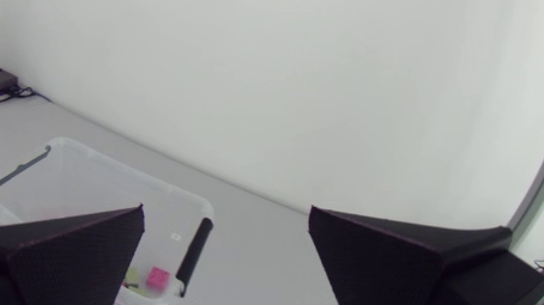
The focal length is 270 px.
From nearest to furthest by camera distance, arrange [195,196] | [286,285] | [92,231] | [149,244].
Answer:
1. [92,231]
2. [195,196]
3. [149,244]
4. [286,285]

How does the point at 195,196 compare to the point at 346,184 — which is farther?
the point at 346,184

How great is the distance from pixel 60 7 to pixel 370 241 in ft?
3.35

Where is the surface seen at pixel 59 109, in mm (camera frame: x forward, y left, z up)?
(713, 716, 146)

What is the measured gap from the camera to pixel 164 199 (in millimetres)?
365

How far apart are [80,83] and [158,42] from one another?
0.33 metres

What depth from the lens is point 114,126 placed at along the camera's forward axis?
0.74 metres

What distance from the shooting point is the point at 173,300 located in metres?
0.22

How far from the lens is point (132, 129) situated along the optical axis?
2.415 feet

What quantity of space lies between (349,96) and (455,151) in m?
0.37

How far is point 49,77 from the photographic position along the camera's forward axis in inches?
27.54

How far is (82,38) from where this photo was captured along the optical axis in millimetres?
639

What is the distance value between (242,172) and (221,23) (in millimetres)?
399

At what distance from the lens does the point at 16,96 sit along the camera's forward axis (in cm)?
64.0

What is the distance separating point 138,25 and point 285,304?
75.9 centimetres

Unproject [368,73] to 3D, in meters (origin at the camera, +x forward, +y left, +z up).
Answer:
(0.610, -0.237, 0.186)

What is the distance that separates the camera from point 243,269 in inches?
19.64

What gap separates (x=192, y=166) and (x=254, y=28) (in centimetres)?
41.8

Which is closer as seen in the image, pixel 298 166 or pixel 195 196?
pixel 195 196

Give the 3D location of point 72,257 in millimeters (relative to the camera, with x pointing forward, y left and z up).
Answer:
(56, 53, -30)

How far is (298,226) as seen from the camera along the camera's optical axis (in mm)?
695

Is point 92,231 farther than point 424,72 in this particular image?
No

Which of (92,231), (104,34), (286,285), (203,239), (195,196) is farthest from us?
(104,34)
